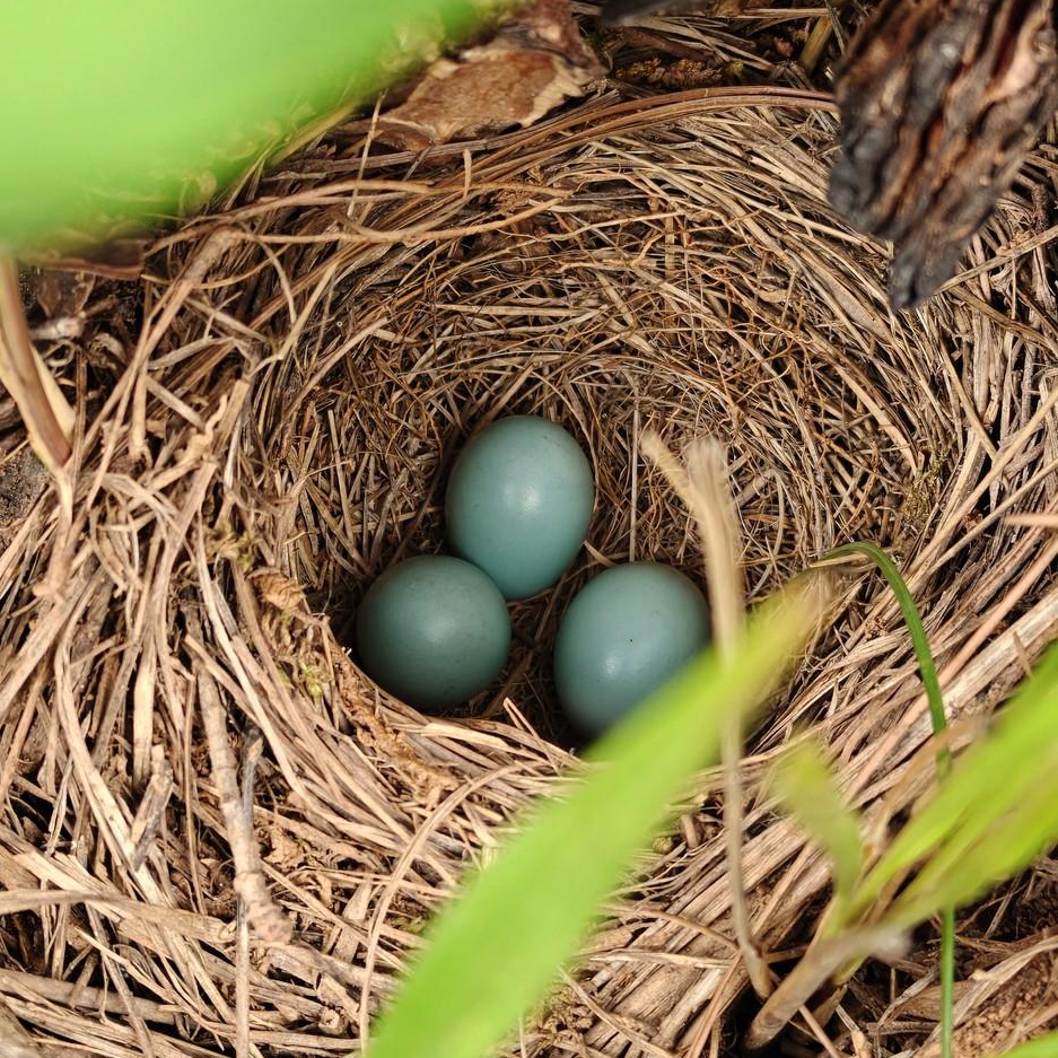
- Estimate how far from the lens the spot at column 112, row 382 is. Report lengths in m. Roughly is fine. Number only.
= 0.20
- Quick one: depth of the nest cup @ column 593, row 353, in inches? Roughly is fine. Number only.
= 10
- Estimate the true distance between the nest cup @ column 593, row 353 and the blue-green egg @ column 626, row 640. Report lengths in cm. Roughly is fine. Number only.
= 5
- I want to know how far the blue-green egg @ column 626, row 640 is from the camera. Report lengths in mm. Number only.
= 233
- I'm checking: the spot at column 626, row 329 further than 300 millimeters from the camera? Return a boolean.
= false
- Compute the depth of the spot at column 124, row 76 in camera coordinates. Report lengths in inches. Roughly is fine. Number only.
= 4
